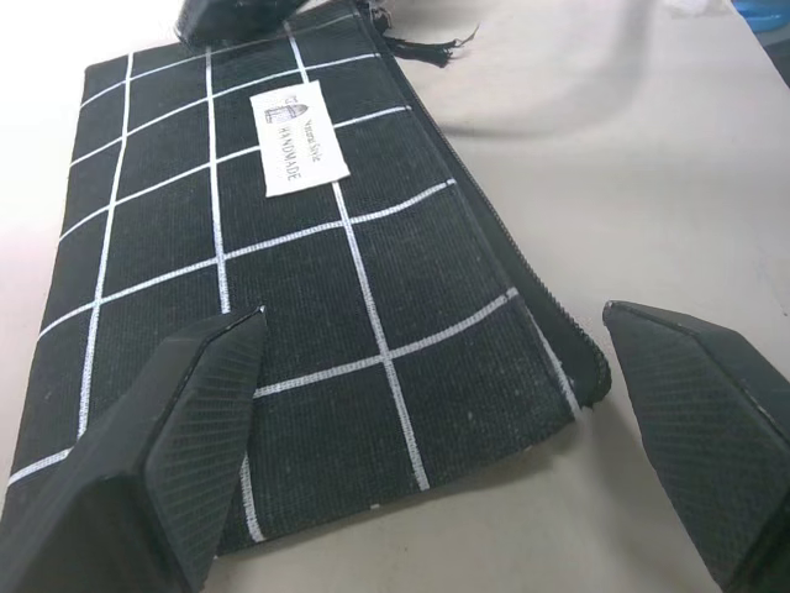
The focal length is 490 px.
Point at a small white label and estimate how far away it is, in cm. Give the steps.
Location: (294, 120)
Edge pixels: (260, 147), (334, 128)
Apparent span = sqrt((334 - 260)^2 + (147 - 128)^2) = 76 px
True span ≈ 2.3 cm
Depth = focal length * true span / apparent span = 490 * 2.3 / 76 = 14.8 cm
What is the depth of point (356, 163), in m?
0.136
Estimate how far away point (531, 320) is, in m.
0.103
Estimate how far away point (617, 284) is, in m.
0.130
